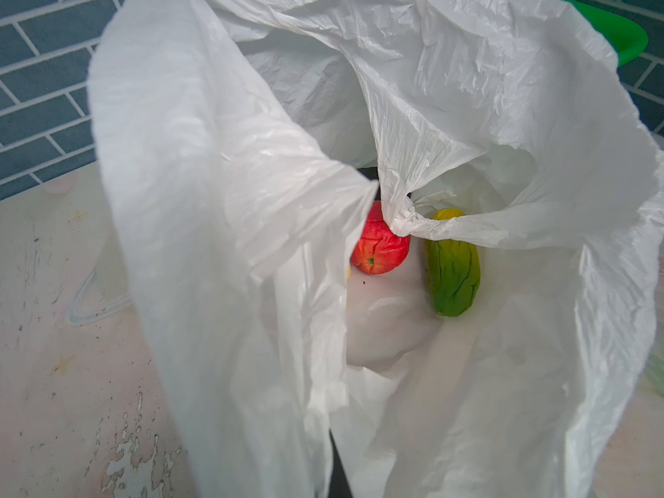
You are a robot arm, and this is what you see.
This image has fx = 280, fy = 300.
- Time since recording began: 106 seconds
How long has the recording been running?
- 106 seconds
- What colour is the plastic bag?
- White
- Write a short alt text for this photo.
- An open plastic bag seen from above, with a red item and a green item inside.
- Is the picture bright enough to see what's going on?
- Yes, it's well lit
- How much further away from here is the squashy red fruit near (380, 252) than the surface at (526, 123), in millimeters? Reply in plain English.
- The extra depth of the squashy red fruit near (380, 252) over the surface at (526, 123) is 69 mm.
